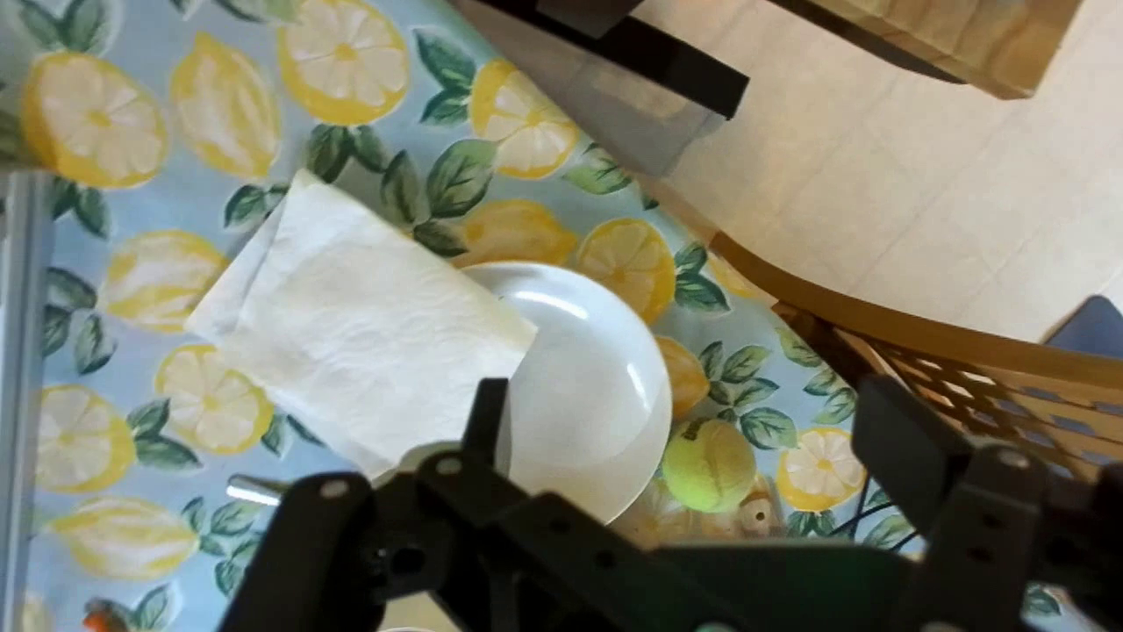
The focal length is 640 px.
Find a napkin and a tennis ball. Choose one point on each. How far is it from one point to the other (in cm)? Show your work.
Napkin: pixel (368, 326), depth ~ 40.5 cm
Tennis ball: pixel (709, 465), depth ~ 44.6 cm
Gap in the image plane ~ 24.4 cm
Depth gap = 44.6 - 40.5 = 4.1 cm
Straight-line distance = sqrt(gap in the image plane**2 + depth gap**2) = sqrt(24.4**2 + 4.1**2) = 24.7 cm
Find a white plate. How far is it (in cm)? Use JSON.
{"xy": [587, 395], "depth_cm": 45.9}
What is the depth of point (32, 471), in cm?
42.9
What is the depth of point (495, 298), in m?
0.401
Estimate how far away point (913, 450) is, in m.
0.133
